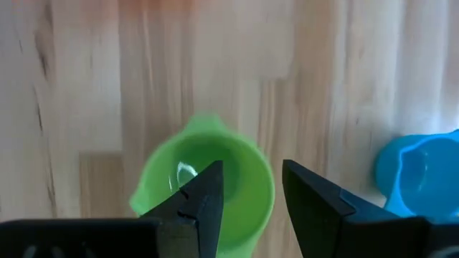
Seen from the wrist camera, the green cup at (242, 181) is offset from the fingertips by 0.2in left.
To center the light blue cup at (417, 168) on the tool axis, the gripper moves 5.5in right and 1.6in down.
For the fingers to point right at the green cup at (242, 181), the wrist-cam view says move down.
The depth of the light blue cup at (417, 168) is 7.5in.
